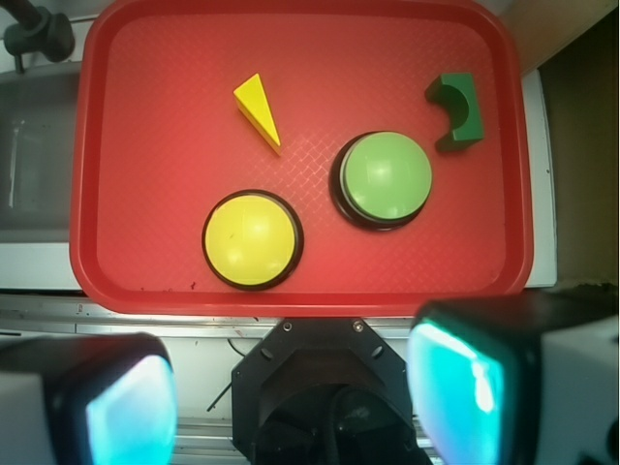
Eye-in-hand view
Find the true width of the green button. (Unit: inches)
=> 2.8in.
What's the camera's distance to the green block? (Unit: inches)
=> 10.4in.
depth of the green button
(Unit: inches)
=> 9.8in.
